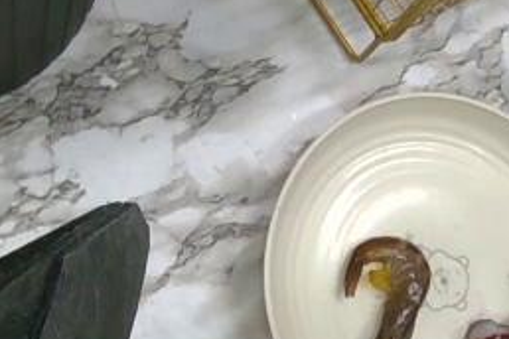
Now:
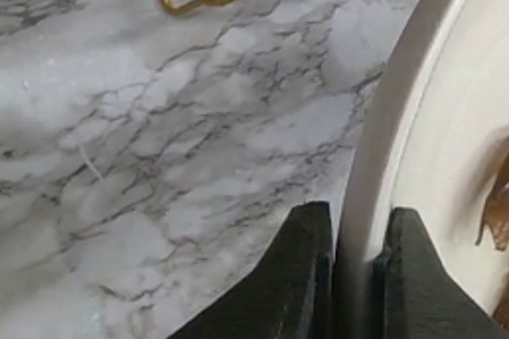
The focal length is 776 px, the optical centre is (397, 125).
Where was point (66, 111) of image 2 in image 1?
[284, 158]
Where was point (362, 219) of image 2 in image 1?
moved
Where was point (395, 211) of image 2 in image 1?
moved
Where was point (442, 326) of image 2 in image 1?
on the gripper
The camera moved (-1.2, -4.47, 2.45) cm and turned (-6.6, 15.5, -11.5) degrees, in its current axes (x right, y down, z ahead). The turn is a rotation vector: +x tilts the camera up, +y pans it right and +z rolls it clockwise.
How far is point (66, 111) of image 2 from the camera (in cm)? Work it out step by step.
Match in image 1: (284, 158)
Lens distortion: small
With the camera's turn undone = (284, 158) rotated by (6.6, -15.5, 11.5) degrees = (60, 20)
Parallax in y = 20 - 111 = -91 px
Pixels from centre = 20 - 125 = -105 px
Depth = (focal length · move down - pixels from centre · move ahead) / parallax = (776 · (-4.47) - (-105) · 2.45) / (-91) = (-3468.72 - (-257.25)) / (-91) = -3211.47 / (-91) = 35.3 cm
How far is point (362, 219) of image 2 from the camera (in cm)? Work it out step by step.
Match in image 1: it moved, so can't triangulate
Estimated depth ≈ 11.6 cm
